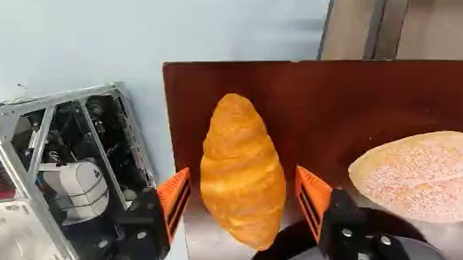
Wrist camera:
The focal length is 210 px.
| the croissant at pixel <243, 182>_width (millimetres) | 60 |
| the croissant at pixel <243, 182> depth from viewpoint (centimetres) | 15 |
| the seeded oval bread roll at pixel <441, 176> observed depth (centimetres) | 14 |
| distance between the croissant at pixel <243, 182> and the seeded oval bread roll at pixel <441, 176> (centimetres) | 13 |
